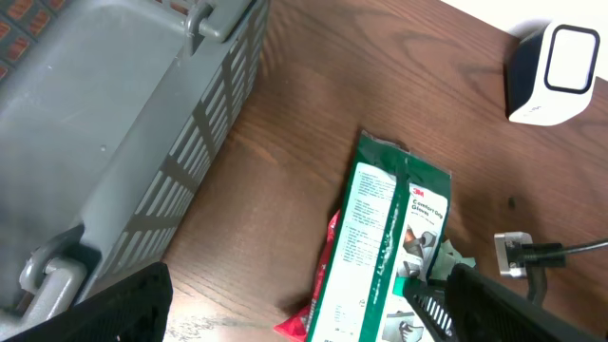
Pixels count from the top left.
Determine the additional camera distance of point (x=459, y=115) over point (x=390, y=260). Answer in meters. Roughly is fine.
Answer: 0.11 m, approximately.
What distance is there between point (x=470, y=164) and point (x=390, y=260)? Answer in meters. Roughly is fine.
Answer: Straight line: 0.20 m.
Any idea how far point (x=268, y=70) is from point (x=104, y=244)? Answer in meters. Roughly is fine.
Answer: About 0.32 m, straight-line.
